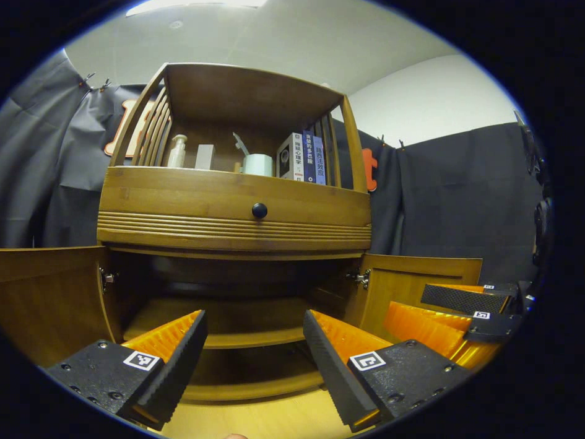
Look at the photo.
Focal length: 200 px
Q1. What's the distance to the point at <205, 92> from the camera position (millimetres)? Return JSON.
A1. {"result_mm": 473}

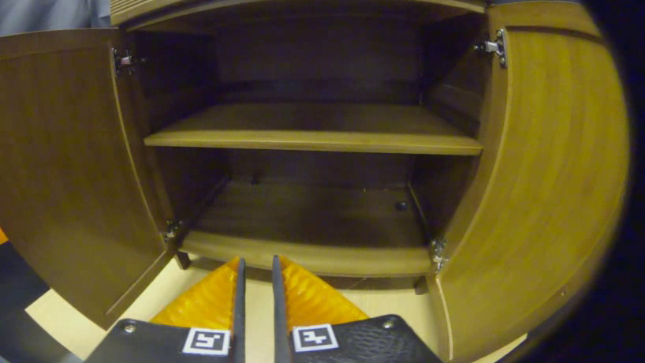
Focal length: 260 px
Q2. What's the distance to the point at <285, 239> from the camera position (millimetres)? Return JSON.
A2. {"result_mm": 536}

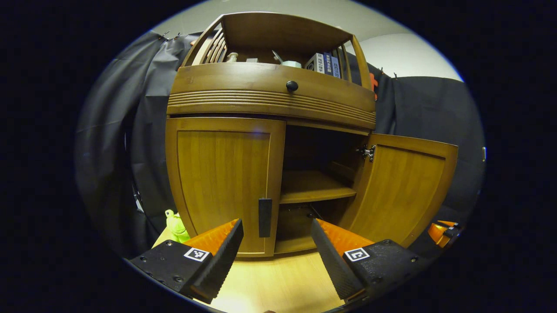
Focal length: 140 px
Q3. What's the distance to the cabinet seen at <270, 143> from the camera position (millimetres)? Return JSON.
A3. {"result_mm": 277}

